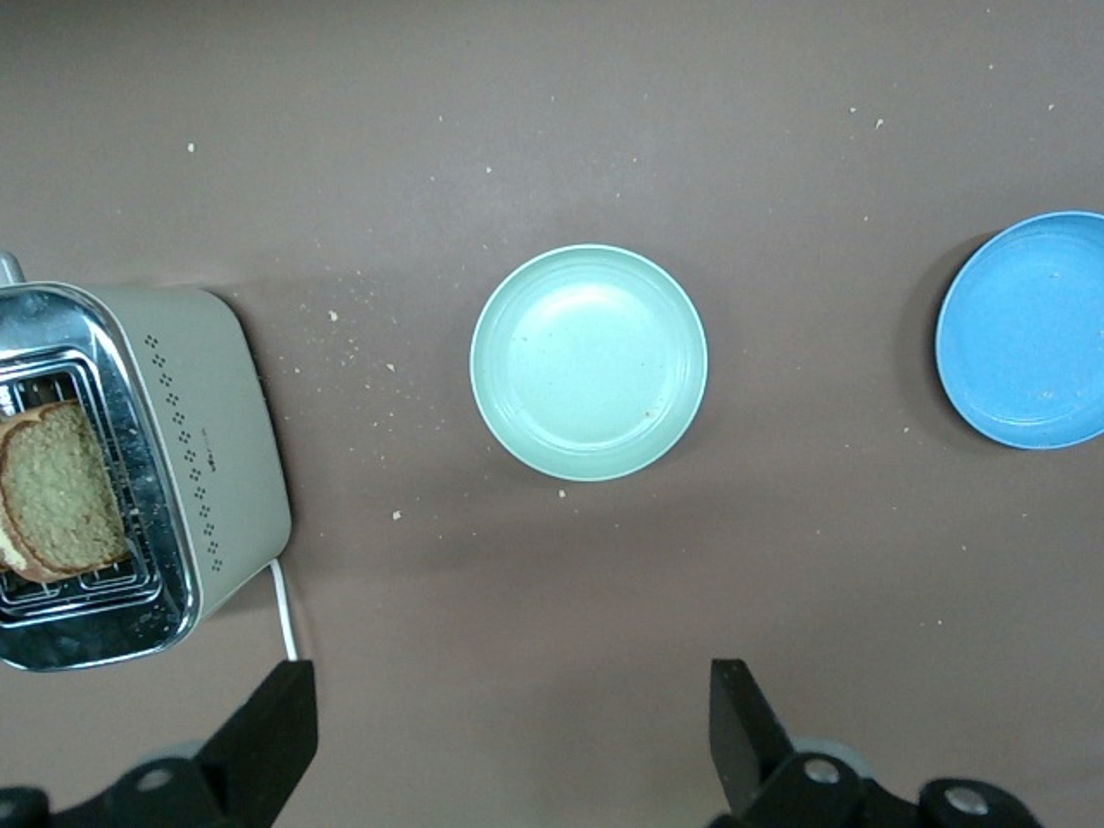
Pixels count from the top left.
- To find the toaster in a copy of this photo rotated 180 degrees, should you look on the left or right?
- right
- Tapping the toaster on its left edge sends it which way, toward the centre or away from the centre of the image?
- toward the centre
